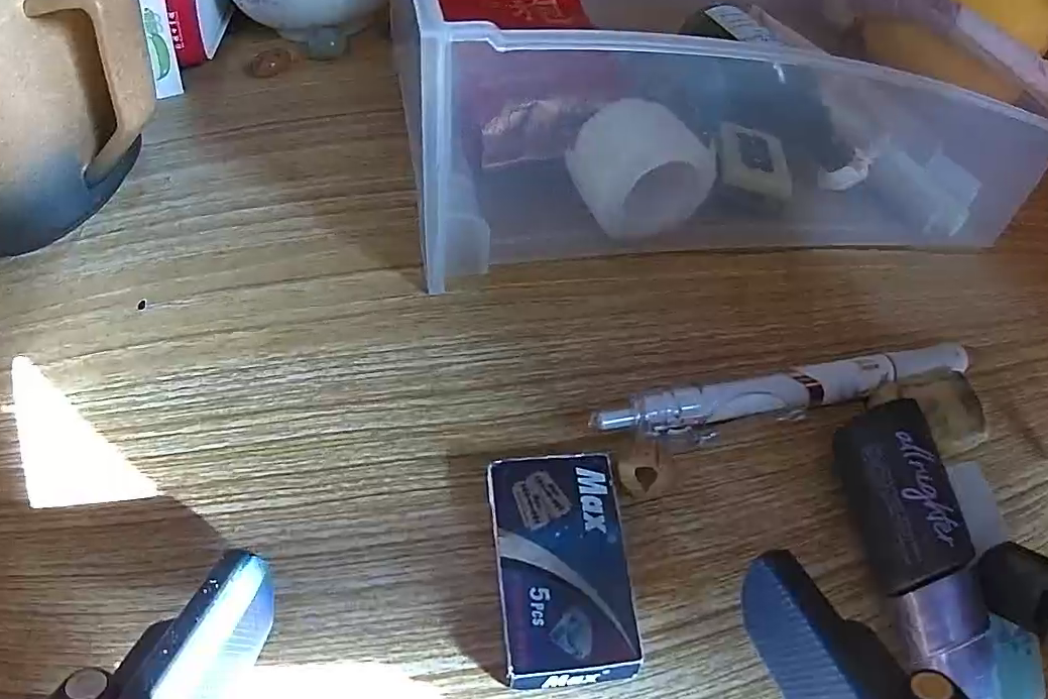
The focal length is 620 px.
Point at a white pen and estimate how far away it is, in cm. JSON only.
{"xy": [684, 411], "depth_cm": 14.3}
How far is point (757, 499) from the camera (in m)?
0.141
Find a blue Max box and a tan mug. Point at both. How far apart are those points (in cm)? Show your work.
Blue Max box: pixel (555, 510), depth: about 12.8 cm
Tan mug: pixel (55, 37), depth: about 12.7 cm
Gap in the image plane: about 19.6 cm
Depth gap = 12.8 - 12.7 = 0.1 cm
Total distance = sqrt(gap in the image plane^2 + depth gap^2) = sqrt(19.6^2 + 0.1^2) = 19.6 cm
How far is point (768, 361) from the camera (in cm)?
16.6
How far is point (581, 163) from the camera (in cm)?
14.8
